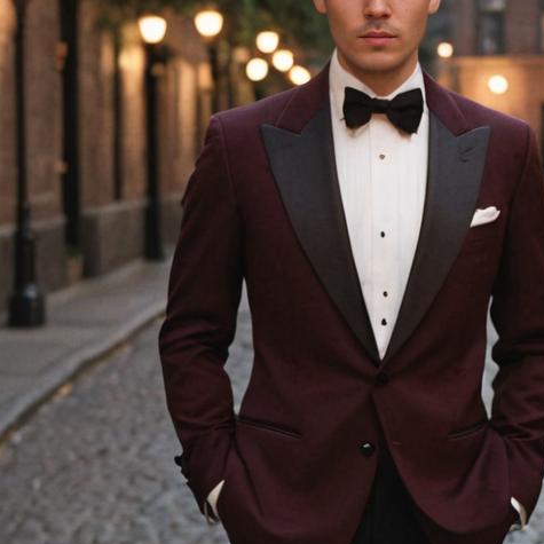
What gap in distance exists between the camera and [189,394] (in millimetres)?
3177

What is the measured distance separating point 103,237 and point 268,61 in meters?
13.2

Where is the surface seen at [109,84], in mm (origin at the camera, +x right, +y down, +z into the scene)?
(-2285, -2635, 26369)

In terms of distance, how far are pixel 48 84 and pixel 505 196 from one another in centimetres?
1982

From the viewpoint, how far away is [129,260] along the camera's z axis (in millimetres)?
27858

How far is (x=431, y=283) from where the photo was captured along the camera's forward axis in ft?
10.2

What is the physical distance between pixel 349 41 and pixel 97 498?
6711 millimetres

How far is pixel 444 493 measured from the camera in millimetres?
3089

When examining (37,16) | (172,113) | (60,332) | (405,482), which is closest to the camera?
(405,482)

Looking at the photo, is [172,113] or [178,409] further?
[172,113]

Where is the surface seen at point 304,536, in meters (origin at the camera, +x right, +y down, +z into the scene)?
(0.05, 0.44, 3.04)

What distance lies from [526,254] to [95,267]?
21.8 m

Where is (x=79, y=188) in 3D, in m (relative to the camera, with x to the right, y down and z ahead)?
(-2.52, -1.09, 24.51)

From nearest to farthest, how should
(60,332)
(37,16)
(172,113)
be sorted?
(60,332), (37,16), (172,113)

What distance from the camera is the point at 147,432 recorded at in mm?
11958

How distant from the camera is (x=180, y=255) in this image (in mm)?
3233

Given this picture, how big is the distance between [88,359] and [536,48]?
55978mm

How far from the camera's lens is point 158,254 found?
2898cm

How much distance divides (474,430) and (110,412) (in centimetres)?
983

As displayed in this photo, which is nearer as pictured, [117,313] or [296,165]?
[296,165]

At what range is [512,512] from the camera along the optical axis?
3.18 metres

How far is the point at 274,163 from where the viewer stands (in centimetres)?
315

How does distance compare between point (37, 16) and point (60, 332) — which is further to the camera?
point (37, 16)
